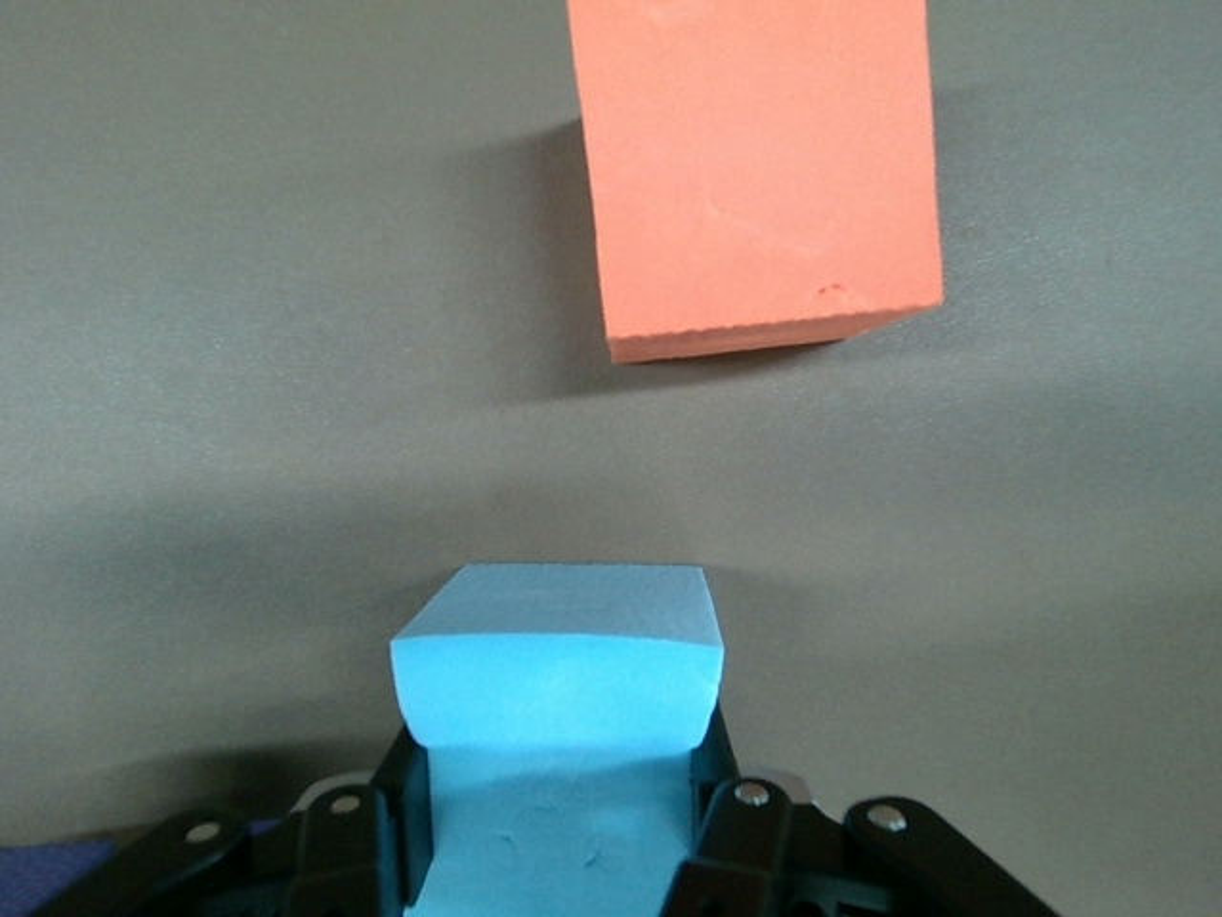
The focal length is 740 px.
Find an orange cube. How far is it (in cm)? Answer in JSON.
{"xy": [764, 174], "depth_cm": 12.5}
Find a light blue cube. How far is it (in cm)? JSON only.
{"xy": [556, 705], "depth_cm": 13.3}
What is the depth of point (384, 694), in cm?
19.3
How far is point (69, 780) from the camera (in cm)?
19.6
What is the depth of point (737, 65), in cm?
12.3
